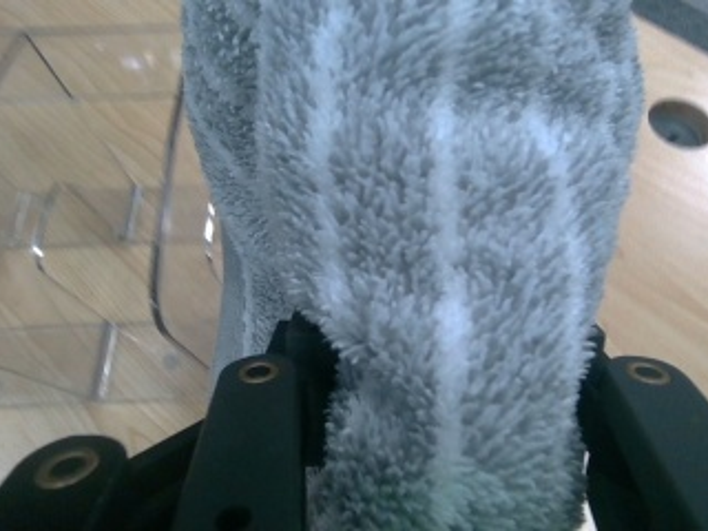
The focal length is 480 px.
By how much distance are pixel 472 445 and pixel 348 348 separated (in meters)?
0.024

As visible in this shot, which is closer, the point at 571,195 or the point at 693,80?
the point at 571,195

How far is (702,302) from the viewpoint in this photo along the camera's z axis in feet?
0.948

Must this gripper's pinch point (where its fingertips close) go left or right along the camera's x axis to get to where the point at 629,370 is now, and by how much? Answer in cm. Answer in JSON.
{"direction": "right", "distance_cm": 2.7}

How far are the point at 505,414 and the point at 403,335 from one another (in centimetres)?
1.9

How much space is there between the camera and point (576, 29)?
0.230 ft

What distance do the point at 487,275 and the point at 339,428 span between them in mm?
34

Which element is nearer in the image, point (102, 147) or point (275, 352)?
point (275, 352)

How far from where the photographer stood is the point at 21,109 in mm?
372

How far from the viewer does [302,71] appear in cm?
7.2

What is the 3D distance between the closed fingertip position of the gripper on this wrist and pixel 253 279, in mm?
38

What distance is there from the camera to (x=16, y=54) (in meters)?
0.398

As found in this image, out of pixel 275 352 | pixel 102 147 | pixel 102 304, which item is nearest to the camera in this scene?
pixel 275 352

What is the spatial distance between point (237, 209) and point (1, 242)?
300 millimetres

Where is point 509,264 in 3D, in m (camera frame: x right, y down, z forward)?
(0.023, 0.000, 0.071)

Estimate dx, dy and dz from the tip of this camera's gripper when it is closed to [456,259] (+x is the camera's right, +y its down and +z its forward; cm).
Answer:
(0.0, -0.7, -4.1)

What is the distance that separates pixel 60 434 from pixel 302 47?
27.7cm

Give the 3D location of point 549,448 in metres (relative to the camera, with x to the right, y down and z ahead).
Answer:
(0.030, 0.028, 0.071)

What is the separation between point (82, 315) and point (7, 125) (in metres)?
0.175

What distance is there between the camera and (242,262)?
0.375 feet

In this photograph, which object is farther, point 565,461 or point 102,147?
point 102,147

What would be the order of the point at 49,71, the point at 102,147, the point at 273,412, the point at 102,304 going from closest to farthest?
the point at 273,412
the point at 102,304
the point at 102,147
the point at 49,71

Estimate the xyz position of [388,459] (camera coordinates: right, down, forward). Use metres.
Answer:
(0.005, 0.030, 0.073)

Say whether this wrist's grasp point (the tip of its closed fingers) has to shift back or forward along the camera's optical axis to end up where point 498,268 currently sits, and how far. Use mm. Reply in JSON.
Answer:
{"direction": "back", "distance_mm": 41}

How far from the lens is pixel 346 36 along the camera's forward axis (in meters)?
0.070

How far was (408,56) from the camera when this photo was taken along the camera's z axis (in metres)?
0.069

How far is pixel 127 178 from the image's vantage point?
34.1 cm
